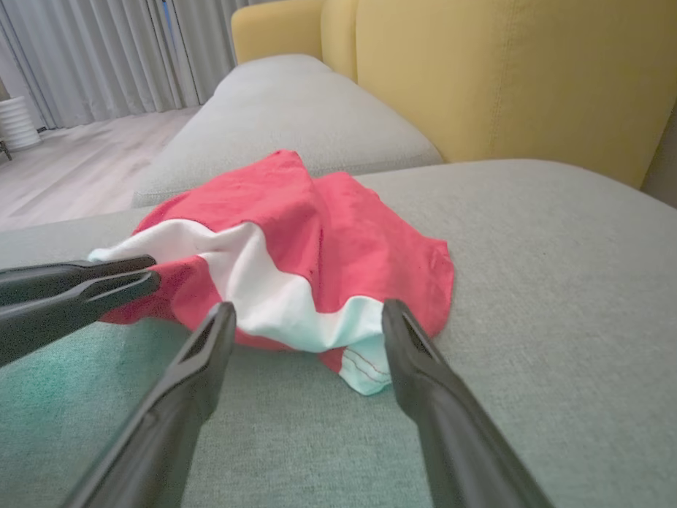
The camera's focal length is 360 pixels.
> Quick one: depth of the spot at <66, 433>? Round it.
~16 cm.
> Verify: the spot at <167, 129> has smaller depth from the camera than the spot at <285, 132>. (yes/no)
No.
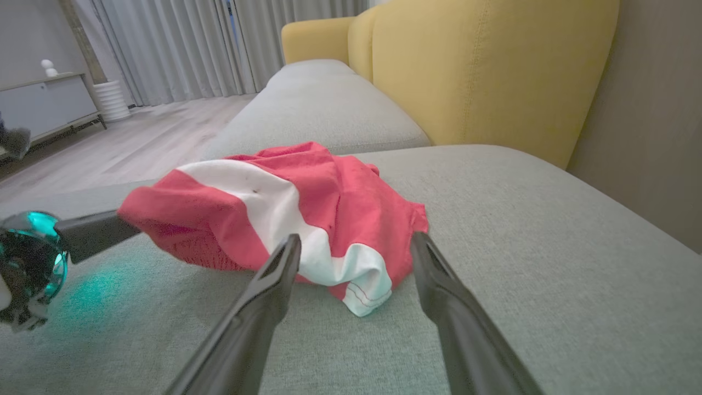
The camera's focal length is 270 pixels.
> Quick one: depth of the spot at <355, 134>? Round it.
~61 cm.
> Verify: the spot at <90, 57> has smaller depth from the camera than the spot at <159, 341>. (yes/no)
No.
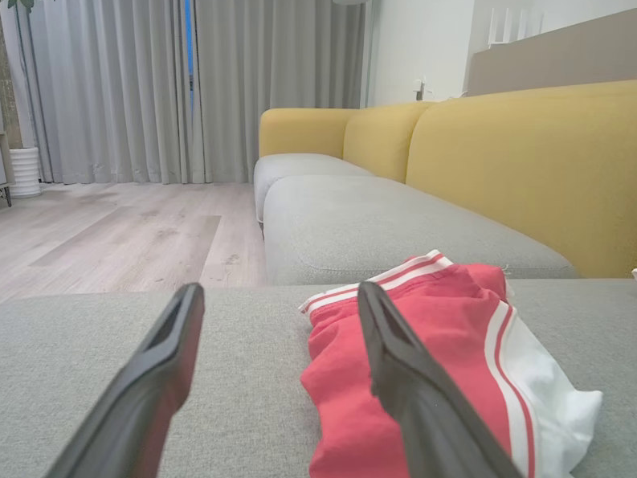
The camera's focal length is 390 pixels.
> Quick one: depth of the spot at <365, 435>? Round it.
~19 cm.
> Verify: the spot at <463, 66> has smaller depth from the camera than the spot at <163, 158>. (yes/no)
Yes.
